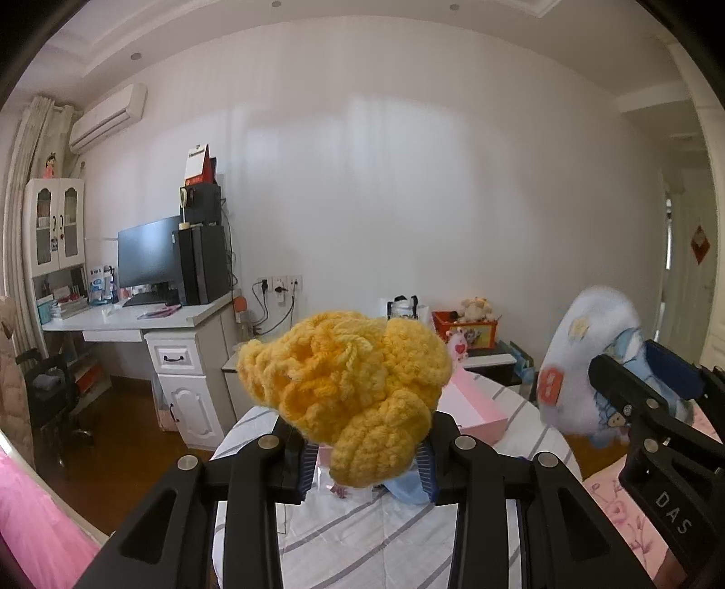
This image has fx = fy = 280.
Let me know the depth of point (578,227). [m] ~1.9 m.
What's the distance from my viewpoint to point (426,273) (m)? ~2.1 m.
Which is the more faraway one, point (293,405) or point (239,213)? Point (239,213).
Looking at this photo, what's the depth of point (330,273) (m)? ~2.1 m.
